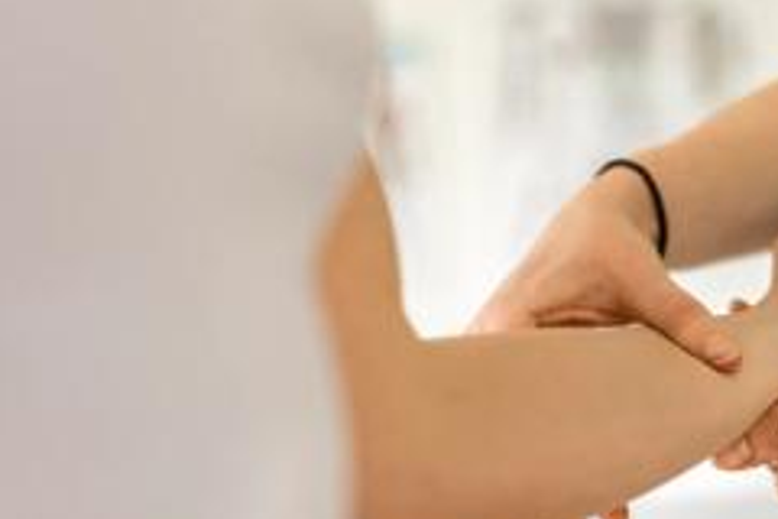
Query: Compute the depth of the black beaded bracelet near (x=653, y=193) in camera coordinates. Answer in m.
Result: Depth: 1.151m.
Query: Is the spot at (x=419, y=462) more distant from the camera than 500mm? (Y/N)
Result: Y
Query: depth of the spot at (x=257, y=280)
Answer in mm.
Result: Roughly 741mm from the viewpoint.
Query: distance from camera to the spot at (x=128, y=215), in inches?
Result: Roughly 28.3in.
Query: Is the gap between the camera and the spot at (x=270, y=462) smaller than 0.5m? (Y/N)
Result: N
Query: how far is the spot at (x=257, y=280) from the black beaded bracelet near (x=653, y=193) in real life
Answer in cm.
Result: Best guess: 43.5cm.
